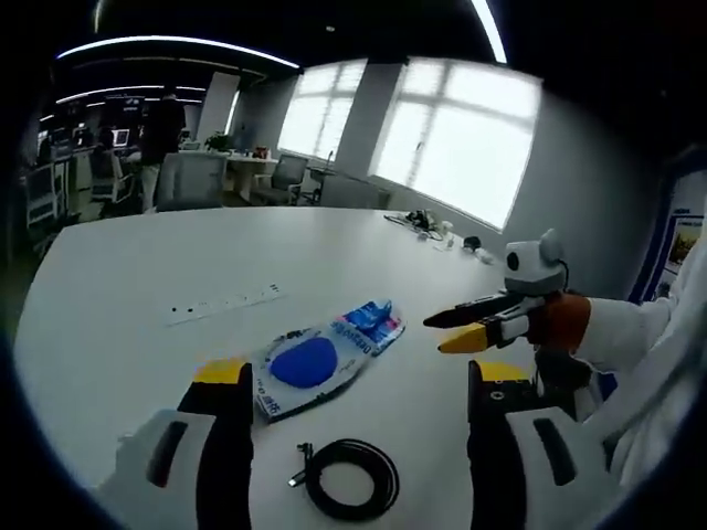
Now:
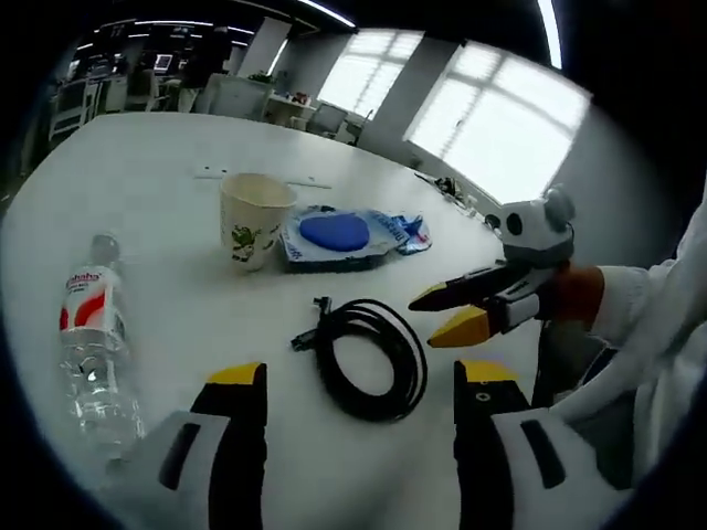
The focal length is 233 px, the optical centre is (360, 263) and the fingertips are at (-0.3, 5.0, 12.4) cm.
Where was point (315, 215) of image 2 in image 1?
[283, 349]
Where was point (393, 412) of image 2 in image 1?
[374, 513]
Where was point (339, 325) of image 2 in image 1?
[323, 460]
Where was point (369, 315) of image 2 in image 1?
[347, 449]
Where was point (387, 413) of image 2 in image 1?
[369, 515]
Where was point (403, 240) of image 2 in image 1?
[371, 351]
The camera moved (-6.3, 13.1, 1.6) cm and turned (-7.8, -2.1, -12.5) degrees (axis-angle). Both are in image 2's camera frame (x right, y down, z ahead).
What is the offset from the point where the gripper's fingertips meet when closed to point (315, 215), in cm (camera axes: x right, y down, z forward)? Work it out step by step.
Same point in image 1: (283, 349)
Lens distortion: too large to triangulate
Depth ≈ 33.3 cm
Right of the camera ≈ -6.6 cm
Down from the camera ≈ -6.9 cm
Offset = (right, down, depth) - fingertips = (-6.6, -6.9, 33.3) - (-0.3, 5.0, 12.4) = (-6.3, -11.9, 20.9) cm
Is that point where the fingertips would close? no
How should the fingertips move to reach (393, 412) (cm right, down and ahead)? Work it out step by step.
Same point in image 1: (374, 513)
Lens distortion: too large to triangulate
Depth ≈ 15.9 cm
Right of the camera ≈ 2.7 cm
Down from the camera ≈ 12.1 cm
Offset = (right, down, depth) - fingertips = (2.7, 12.1, 15.9) - (-0.3, 5.0, 12.4) = (3.0, 7.1, 3.5) cm
Is that point where the fingertips would close? no
